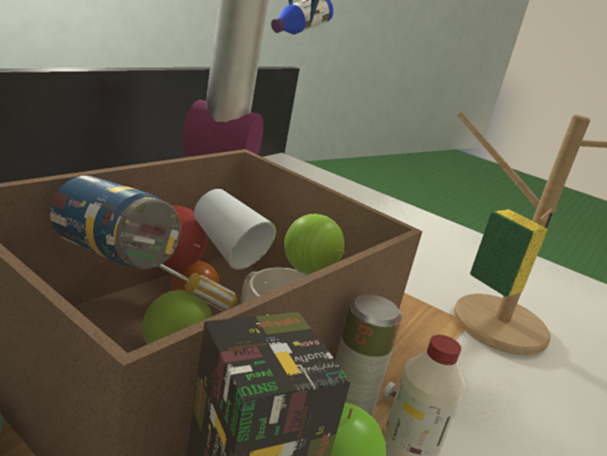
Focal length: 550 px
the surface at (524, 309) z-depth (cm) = 85.5
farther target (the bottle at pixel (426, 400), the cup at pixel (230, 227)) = cup
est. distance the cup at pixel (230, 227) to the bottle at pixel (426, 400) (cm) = 27.1
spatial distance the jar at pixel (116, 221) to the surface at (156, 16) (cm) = 246.6
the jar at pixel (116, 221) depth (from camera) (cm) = 51.2
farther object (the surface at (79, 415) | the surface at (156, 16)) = surface at (156, 16)
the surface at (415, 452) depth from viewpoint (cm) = 53.9
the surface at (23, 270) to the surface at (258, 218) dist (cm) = 25.7
